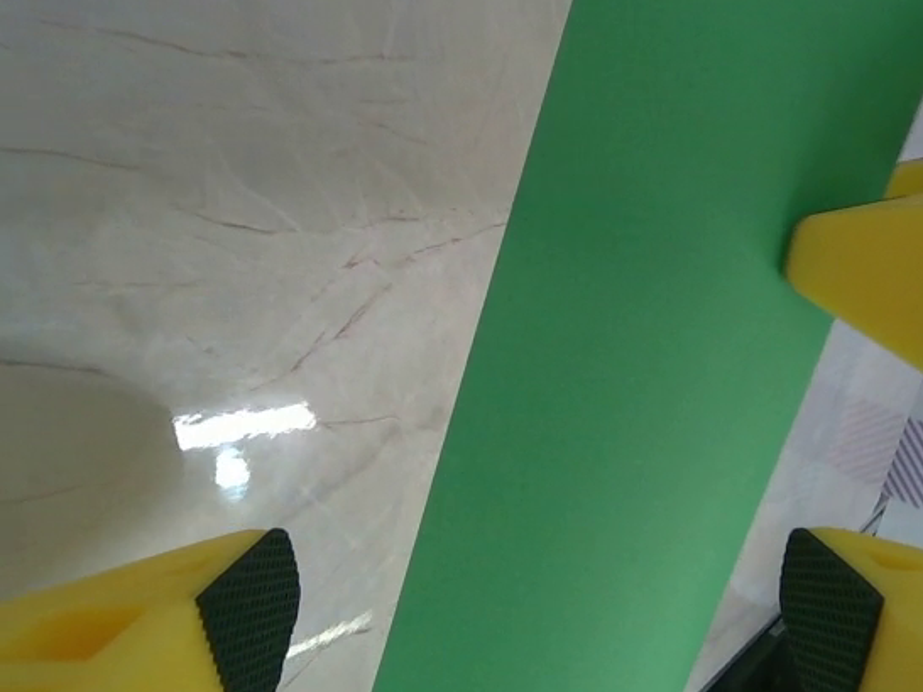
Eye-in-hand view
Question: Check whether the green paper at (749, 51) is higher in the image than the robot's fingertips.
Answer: yes

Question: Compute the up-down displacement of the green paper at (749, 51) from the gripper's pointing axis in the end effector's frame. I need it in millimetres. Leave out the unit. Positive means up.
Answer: 62

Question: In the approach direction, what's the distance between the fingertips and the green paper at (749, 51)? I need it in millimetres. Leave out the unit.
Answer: 65

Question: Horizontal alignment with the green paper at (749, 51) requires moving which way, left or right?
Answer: right

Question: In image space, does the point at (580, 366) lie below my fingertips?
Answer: no

